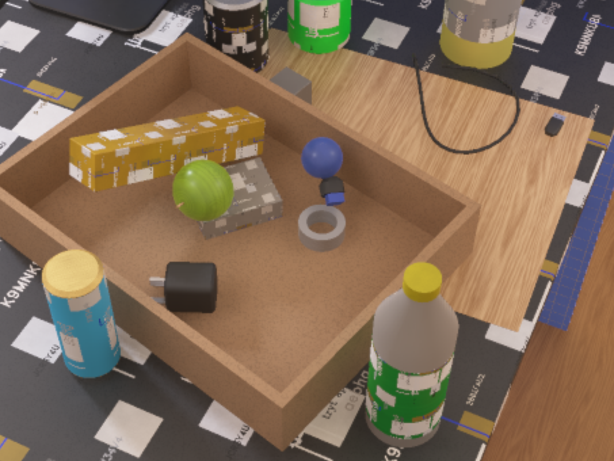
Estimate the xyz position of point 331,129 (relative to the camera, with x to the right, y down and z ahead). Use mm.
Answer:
(26, -106, 1161)

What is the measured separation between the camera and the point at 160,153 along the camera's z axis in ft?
3.600

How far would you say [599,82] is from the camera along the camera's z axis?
131.7 cm

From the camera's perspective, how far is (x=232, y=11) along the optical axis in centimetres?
123.0

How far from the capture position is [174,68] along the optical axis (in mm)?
1249

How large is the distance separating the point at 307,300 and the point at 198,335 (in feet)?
0.499

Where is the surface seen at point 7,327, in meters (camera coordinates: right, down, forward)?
(-0.291, 0.094, 1.081)

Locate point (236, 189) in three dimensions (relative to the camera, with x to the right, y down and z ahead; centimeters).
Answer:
(-7.4, -4.3, 115.9)

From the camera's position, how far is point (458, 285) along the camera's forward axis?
111.9cm

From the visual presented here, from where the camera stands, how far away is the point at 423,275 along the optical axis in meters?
0.867

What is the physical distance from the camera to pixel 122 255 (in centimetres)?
113.5

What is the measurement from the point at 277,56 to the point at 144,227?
12.00 inches

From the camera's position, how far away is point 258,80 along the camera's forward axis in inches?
47.27

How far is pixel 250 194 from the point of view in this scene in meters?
1.154
